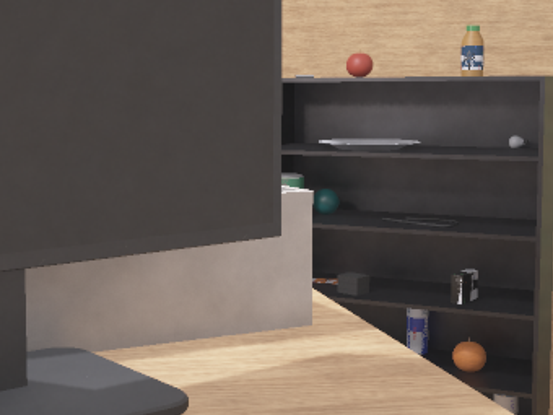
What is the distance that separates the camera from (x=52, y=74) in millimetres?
655

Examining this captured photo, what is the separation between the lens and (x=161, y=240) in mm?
730

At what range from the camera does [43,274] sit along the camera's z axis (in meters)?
0.77

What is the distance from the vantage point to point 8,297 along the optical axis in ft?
2.17
